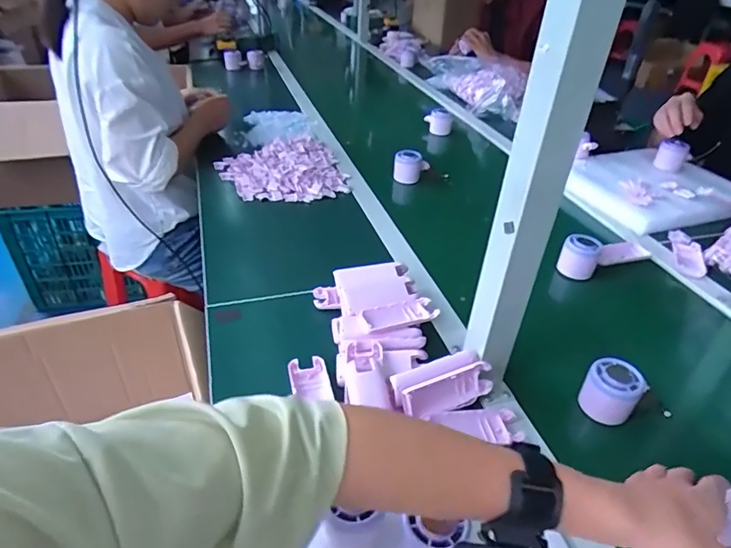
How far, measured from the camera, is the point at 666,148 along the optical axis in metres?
1.097

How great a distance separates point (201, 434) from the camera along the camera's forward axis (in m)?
0.273

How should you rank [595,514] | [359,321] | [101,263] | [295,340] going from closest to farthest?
[595,514] → [359,321] → [295,340] → [101,263]

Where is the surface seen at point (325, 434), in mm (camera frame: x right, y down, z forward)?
(-25, 101, 305)

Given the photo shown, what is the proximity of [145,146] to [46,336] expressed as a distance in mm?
391

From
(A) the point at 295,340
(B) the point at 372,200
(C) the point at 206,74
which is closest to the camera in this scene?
(A) the point at 295,340

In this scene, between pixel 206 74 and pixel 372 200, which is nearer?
pixel 372 200

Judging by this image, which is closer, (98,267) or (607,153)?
(607,153)

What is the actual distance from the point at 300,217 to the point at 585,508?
32.15 inches

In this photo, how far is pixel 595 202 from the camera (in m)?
0.954

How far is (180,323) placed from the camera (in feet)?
2.683

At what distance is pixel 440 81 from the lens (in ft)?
5.584

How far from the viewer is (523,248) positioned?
476mm

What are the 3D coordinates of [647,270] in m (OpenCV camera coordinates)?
(0.477, -0.006, 0.825)

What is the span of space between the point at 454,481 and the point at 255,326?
0.468m

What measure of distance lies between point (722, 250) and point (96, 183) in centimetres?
128.2

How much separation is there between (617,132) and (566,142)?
901 mm

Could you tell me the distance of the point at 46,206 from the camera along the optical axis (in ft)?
5.438

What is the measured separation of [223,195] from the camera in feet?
3.659

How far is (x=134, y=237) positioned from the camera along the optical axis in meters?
1.162

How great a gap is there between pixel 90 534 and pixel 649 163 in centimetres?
124.8

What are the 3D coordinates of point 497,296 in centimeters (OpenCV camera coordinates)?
(13.9, 2.3, 51.3)

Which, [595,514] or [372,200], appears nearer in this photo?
[595,514]
